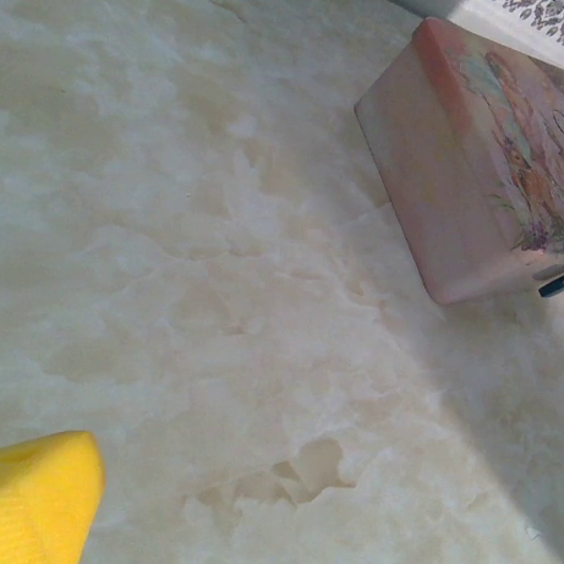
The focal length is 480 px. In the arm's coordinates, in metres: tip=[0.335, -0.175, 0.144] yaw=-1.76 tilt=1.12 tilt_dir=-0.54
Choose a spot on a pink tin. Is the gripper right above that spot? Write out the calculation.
Pink tin: at (504, 171)
Where the gripper would land: (145, 516)
Offset right in the image ~ 0.142 m
Offset up in the image ~ 0.185 m
Image right, in the arm's axes = (cos(yaw), sin(yaw)) = (cos(-1.76), sin(-1.76)) = (-0.188, -0.982)
Image up, in the arm's axes = (-sin(yaw), cos(yaw)) = (0.982, -0.188)
Move = offset right * image right + offset up * image up = 0.142 * (-0.188, -0.982) + 0.185 * (0.982, -0.188) = (0.155, -0.174) m
New position = tip + move = (0.335, -0.175) + (0.155, -0.174) = (0.490, -0.349) m
Length of the move = sqrt(0.155**2 + (-0.174)**2) = 0.233 m
Lined up (within 0.02 m)? 0.233 >= 0.02, so no
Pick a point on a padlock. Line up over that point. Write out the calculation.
Padlock: at (562, 282)
Where the gripper would land: (145, 516)
Offset right in the image ~ 0.269 m
Offset up in the image ~ 0.180 m
Image right, in the arm's axes = (cos(yaw), sin(yaw)) = (cos(-1.76), sin(-1.76)) = (-0.188, -0.982)
Image up, in the arm's axes = (-sin(yaw), cos(yaw)) = (0.982, -0.188)
Move = offset right * image right + offset up * image up = 0.269 * (-0.188, -0.982) + 0.180 * (0.982, -0.188) = (0.126, -0.298) m
New position = tip + move = (0.335, -0.175) + (0.126, -0.298) = (0.461, -0.473) m
Length of the move = sqrt(0.126**2 + (-0.298)**2) = 0.324 m
Lined up before the move (within 0.02 m)? 0.324 >= 0.02, so no
